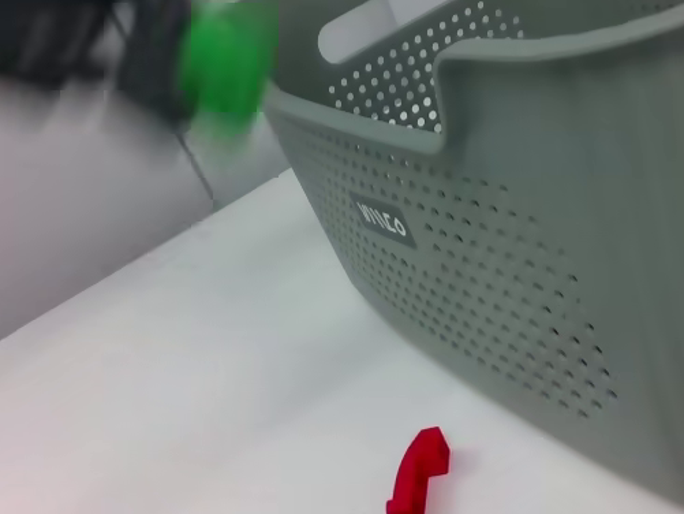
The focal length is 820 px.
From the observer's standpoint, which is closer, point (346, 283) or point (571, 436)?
point (571, 436)

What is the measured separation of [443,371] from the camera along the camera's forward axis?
44.3cm

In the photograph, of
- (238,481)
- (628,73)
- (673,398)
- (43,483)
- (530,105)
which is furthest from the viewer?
(43,483)

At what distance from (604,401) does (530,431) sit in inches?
3.25

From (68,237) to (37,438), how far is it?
30.6 cm

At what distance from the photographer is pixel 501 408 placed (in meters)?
0.401

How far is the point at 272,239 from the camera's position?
0.677 m

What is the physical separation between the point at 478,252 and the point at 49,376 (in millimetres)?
429

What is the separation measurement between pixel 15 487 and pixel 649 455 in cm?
39.0

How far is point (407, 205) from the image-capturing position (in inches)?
13.63

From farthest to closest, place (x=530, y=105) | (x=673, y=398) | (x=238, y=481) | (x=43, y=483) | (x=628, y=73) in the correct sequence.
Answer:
(x=43, y=483) → (x=238, y=481) → (x=673, y=398) → (x=530, y=105) → (x=628, y=73)

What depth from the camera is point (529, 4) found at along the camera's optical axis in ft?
1.866

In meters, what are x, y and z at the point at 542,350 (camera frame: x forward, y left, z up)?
(0.319, -0.078, -0.036)

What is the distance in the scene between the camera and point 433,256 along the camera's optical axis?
35.6 cm

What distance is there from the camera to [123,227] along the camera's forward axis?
842 mm

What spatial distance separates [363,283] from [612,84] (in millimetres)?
297

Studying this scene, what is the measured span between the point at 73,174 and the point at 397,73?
1.287ft

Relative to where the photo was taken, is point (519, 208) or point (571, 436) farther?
point (571, 436)

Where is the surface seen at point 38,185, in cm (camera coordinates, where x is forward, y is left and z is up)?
(80.3, 28.7, 6.8)

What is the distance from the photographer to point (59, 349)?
2.194 feet

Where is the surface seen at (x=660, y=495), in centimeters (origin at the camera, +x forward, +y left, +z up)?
(31.9, -12.3, -9.2)

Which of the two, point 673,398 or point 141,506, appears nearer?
point 673,398

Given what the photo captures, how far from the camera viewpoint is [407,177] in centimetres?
32.8
